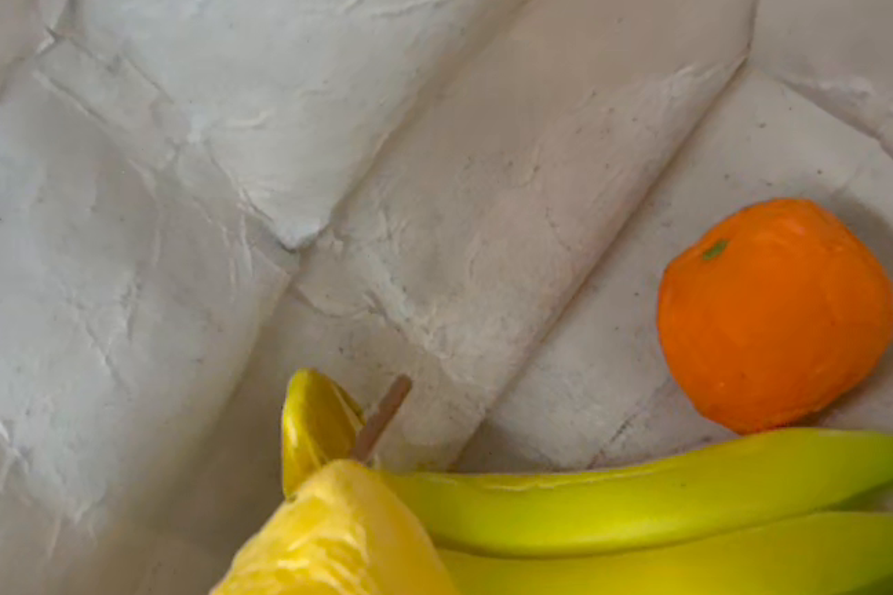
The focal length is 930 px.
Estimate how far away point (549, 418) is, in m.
0.336
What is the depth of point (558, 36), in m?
0.259
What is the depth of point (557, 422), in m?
0.335
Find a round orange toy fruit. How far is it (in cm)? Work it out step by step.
Location: (775, 300)
Opposite edges: (710, 231), (835, 399)
Size in the image = √((835 - 710)² + (399 - 231)²) = 209 px
Physical size ≈ 6.1 cm
Distance from the camera = focal length × physical size / size in the image = 930 × 6.1 / 209 = 27.1 cm
